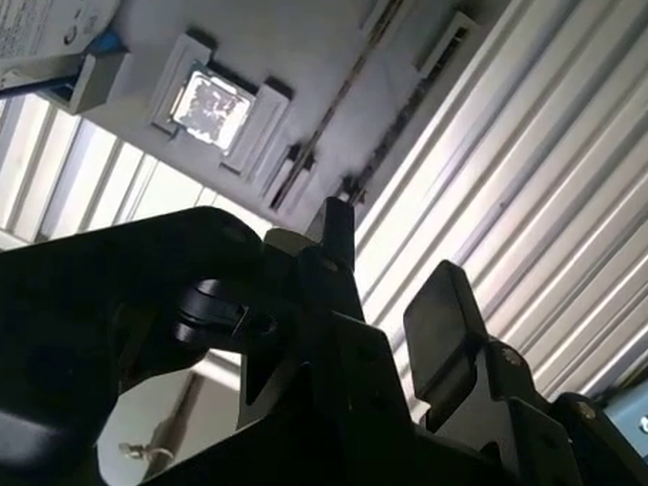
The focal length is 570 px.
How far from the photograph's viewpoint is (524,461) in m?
0.08

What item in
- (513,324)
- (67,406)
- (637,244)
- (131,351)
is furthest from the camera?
(513,324)

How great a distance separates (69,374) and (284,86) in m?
0.27

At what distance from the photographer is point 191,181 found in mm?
352

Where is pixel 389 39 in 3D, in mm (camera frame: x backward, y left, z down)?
(-303, -35, -108)

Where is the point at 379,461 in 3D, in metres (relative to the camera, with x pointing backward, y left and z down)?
(-0.068, -0.007, 0.027)

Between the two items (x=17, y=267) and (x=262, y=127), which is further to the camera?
(x=262, y=127)

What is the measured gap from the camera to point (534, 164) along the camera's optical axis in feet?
1.09

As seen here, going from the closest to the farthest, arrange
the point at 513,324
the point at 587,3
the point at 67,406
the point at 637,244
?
the point at 67,406 → the point at 587,3 → the point at 637,244 → the point at 513,324

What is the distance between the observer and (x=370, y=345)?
0.296ft

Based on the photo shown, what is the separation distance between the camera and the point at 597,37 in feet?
0.99

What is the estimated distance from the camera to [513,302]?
14.59 inches

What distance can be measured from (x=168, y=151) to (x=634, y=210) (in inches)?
11.23

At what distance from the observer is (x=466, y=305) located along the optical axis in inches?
5.21

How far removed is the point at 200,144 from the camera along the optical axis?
1.082ft

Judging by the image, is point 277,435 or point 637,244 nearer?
point 277,435

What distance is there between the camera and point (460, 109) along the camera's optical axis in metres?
0.32

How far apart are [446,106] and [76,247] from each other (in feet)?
0.89

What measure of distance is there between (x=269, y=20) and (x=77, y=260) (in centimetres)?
24.8

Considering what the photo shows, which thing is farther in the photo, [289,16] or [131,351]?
[289,16]

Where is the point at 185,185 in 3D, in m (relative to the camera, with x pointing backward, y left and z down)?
(-0.354, 0.084, -0.034)

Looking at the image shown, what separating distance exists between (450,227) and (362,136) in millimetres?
82
